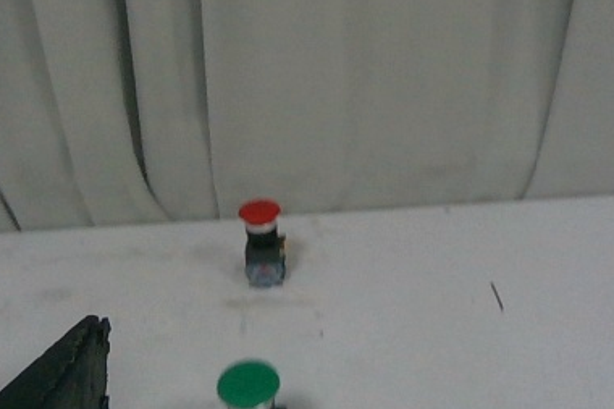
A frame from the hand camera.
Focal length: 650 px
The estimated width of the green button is 3.5 cm.
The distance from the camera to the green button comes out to 38.1 cm.
